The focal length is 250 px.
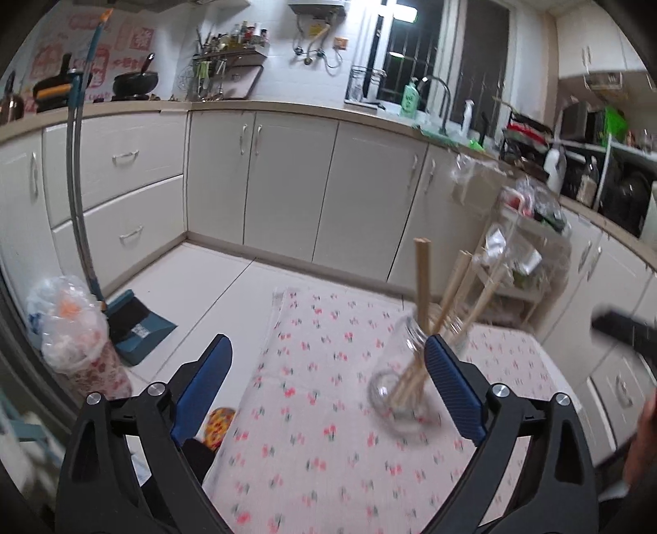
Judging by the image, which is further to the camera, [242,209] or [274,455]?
[242,209]

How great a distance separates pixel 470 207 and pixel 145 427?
1.056m

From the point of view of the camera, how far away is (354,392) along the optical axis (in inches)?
10.89

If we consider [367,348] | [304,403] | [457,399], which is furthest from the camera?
[367,348]

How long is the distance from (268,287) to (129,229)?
0.704 meters

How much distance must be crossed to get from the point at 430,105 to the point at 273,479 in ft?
6.051

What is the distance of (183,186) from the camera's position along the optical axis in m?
1.134

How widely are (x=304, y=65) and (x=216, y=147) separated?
2.689 feet

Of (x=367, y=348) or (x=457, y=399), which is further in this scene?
(x=367, y=348)

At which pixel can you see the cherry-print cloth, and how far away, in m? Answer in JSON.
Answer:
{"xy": [329, 431], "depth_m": 0.225}

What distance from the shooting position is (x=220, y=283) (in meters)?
1.083

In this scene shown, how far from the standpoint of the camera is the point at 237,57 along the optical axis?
110.3cm

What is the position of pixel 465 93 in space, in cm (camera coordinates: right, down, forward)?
(92.0, -115.8, 119.6)

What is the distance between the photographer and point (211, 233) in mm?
1275

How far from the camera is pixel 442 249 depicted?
3.467 feet

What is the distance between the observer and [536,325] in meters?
0.868

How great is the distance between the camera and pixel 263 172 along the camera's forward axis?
1062 mm

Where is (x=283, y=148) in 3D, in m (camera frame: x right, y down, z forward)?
(-0.184, -0.512, 0.994)
